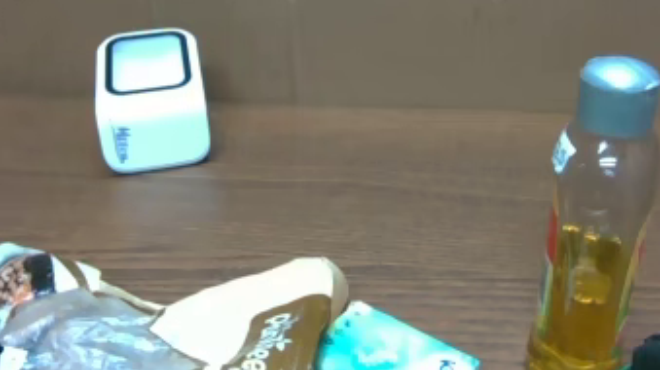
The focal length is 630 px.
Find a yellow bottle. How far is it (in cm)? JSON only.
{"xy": [604, 156], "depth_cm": 26.1}
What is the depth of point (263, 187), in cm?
50.7
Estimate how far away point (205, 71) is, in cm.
66.4
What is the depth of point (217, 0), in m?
0.626
